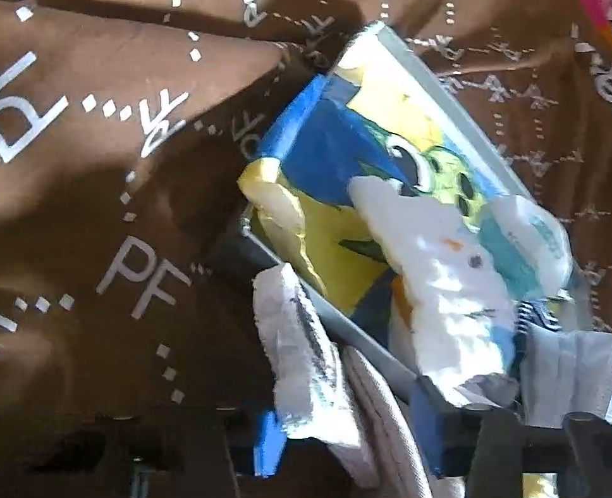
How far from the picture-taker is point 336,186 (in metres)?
0.276

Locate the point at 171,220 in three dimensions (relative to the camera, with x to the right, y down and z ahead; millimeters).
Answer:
(-54, -12, 186)

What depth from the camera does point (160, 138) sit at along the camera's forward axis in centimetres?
17.4

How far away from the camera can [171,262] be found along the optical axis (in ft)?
0.584

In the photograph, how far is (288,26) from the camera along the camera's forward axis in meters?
0.289

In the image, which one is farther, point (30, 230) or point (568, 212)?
point (568, 212)

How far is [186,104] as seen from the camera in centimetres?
17.8

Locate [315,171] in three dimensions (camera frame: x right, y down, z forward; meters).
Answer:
(0.005, -0.043, 0.259)

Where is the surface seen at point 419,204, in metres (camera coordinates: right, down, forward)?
(0.060, -0.024, 0.247)

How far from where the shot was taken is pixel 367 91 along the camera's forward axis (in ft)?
1.096

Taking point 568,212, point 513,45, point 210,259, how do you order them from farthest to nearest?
1. point 568,212
2. point 513,45
3. point 210,259

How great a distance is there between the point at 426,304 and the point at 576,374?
0.378 ft

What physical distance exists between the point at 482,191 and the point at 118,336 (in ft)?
1.115

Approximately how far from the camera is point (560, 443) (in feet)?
0.260

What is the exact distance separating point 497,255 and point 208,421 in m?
0.221

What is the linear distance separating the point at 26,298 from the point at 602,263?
580mm

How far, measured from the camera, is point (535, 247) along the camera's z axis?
0.254 m

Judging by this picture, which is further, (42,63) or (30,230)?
(30,230)

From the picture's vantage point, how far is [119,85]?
0.441ft

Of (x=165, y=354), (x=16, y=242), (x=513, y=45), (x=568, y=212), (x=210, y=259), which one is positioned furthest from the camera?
(x=568, y=212)

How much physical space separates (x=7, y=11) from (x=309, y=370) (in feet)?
0.447

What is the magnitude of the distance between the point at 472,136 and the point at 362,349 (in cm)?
26.1

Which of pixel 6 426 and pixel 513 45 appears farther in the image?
pixel 513 45
